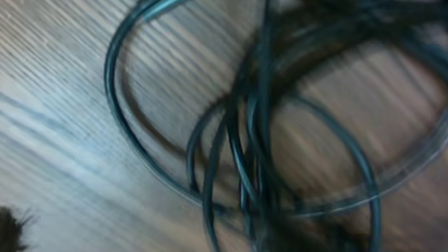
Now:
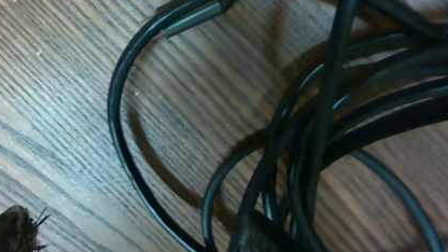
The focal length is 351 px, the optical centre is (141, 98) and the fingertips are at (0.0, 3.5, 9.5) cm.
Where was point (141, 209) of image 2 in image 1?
[138, 166]
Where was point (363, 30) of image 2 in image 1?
[298, 6]
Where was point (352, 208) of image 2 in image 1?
[304, 149]
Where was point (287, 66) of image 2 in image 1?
[244, 39]
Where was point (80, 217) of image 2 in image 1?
[87, 177]
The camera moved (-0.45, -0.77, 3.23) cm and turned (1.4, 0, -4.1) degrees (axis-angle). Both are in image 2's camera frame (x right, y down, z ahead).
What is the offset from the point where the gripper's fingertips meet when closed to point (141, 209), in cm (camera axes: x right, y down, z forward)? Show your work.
Same point in image 1: (138, 166)
Lens distortion: small
Corrected for the turn = (138, 166) rotated by (-1.4, 0, 4.1) degrees = (133, 175)
Disparity in y = 175 - 209 = -34 px
Pixels from centre = 175 - 98 = 77 px
Depth = (focal length * move down - pixels from centre * move ahead) / disparity = (351 * (-0.77) - 77 * 3.23) / (-34) = (-270.27 - 248.71) / (-34) = -518.98 / (-34) = 15.3 cm
Right of the camera = (x - centre x) * depth / focal length = (141 - 141) * 15.3 / 351 = 0.0 cm
Down from the camera = (y - centre y) * depth / focal length = (209 - 98) * 15.3 / 351 = 4.8 cm
From the fingertips = (right, down, depth) - fingertips = (0.0, 4.8, 15.3) - (0.0, 3.5, 9.5) = (0.0, 1.3, 5.8) cm
Between the fingers? no
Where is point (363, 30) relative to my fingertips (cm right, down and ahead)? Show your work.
Same point in image 1: (298, 6)
Lens distortion: small
Corrected for the turn = (298, 6) rotated by (-1.4, 0, 4.1) degrees = (303, 26)
Disparity in x = 303 - 363 = -60 px
Pixels from centre = 303 - 141 = 162 px
Depth = (focal length * move right - pixels from centre * move ahead) / disparity = (351 * (-0.45) - 162 * 3.23) / (-60) = (-157.95 - 523.26) / (-60) = -681.21 / (-60) = 11.4 cm
Right of the camera = (x - centre x) * depth / focal length = (363 - 141) * 11.4 / 351 = 7.2 cm
Down from the camera = (y - centre y) * depth / focal length = (30 - 98) * 11.4 / 351 = -2.2 cm
From the fingertips = (right, down, depth) - fingertips = (7.2, -2.2, 11.4) - (0.0, 3.5, 9.5) = (7.2, -5.7, 1.9) cm
Between the fingers? no
